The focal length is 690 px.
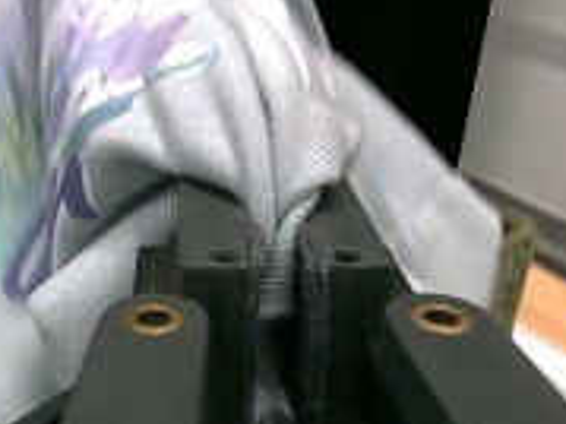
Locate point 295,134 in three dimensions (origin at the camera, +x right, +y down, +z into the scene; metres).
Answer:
(0.001, -0.011, 0.095)

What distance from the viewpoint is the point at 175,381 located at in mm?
63

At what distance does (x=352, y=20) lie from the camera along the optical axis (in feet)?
4.936

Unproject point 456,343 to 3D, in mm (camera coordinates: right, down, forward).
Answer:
(17, 13, 71)

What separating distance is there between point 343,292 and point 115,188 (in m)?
0.045

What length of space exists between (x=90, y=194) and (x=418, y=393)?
0.210 ft

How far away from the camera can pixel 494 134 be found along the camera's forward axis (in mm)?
1657

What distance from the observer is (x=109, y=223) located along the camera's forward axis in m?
0.114

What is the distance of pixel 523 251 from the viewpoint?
0.389m

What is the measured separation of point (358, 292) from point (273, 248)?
0.016 metres

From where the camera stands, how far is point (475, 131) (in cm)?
169.4

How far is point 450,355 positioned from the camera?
0.227ft

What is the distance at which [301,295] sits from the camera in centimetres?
8.9

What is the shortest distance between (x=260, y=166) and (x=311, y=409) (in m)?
0.032

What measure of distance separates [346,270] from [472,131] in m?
1.688

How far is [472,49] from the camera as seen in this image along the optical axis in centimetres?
138.3

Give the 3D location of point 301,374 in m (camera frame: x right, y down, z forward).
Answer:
(0.002, 0.020, 0.089)
